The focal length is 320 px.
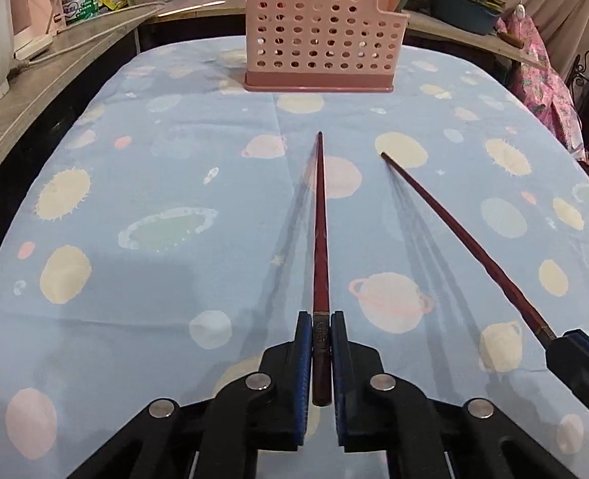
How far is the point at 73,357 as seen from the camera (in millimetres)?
148

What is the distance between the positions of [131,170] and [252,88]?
173mm

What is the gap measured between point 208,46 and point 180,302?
0.463m

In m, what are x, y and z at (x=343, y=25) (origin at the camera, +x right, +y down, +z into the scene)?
(0.049, -0.231, 0.282)

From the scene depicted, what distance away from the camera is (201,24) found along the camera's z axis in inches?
22.50

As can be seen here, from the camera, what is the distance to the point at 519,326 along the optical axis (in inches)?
6.64

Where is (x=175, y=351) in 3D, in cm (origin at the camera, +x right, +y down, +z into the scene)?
(-6.7, 6.1, 15.9)

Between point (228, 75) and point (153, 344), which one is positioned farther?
point (228, 75)

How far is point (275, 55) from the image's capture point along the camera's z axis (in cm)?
30.7

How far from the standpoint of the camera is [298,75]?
0.328 meters

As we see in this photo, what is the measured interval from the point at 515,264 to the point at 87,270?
31.4 cm

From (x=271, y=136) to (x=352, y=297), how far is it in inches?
6.66

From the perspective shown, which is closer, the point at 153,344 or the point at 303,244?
the point at 153,344

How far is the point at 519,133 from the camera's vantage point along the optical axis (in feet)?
1.079

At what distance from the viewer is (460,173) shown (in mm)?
261

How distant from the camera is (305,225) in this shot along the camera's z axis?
0.217 metres

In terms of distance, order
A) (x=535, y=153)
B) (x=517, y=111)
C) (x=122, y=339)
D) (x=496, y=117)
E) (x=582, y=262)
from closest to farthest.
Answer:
1. (x=122, y=339)
2. (x=582, y=262)
3. (x=535, y=153)
4. (x=496, y=117)
5. (x=517, y=111)

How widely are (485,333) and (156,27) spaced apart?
856 millimetres

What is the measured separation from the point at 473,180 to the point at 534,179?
0.321ft

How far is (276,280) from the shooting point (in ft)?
0.622

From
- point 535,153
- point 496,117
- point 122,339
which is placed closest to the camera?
point 122,339

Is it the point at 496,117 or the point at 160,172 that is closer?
the point at 160,172

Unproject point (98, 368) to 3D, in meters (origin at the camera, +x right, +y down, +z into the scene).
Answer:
(-0.115, 0.074, 0.147)
